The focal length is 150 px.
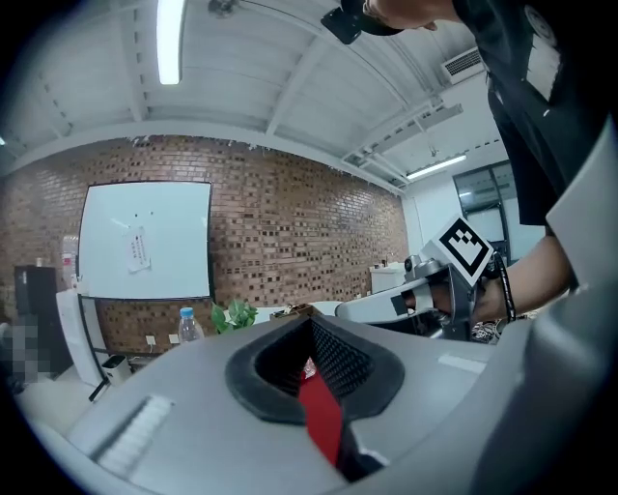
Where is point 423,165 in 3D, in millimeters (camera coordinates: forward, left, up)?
(2666, -2708, 1894)

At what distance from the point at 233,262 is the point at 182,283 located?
0.52 meters

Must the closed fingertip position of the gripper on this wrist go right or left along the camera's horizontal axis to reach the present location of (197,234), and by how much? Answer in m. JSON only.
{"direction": "left", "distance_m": 0.838}

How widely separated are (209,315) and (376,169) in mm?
3761

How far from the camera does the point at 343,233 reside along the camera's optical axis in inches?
83.04

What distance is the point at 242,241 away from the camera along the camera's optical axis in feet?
4.54

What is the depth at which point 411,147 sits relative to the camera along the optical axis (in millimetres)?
2129

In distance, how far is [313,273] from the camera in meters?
1.77

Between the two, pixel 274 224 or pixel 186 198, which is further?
pixel 274 224

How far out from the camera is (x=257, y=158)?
1.54m

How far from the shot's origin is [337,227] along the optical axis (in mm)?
2059

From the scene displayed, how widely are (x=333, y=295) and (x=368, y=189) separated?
2.06m

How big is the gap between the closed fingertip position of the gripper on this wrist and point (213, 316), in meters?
0.46

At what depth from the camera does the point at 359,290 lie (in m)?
2.18

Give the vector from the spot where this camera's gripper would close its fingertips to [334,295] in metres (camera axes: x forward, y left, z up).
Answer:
(1.802, -0.341, -0.625)

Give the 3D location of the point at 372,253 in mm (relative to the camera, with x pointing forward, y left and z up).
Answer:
(2432, -1109, -142)

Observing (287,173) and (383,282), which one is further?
(383,282)

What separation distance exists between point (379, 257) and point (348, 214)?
1058 millimetres

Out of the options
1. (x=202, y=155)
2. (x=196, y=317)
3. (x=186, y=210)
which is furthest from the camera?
(x=202, y=155)

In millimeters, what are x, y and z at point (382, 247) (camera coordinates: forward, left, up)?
(2631, -1424, -25)

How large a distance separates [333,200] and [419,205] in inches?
101.16

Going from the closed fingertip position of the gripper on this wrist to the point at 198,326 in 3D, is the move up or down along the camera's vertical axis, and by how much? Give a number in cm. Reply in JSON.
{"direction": "down", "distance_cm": 15.4}

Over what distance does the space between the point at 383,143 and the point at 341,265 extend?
2.21m

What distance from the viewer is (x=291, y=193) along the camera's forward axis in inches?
68.11

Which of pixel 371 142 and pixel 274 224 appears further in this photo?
pixel 371 142

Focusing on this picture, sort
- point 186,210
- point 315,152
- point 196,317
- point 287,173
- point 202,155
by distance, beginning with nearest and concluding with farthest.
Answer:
point 186,210 → point 196,317 → point 202,155 → point 287,173 → point 315,152

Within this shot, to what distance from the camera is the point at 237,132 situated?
141.2cm
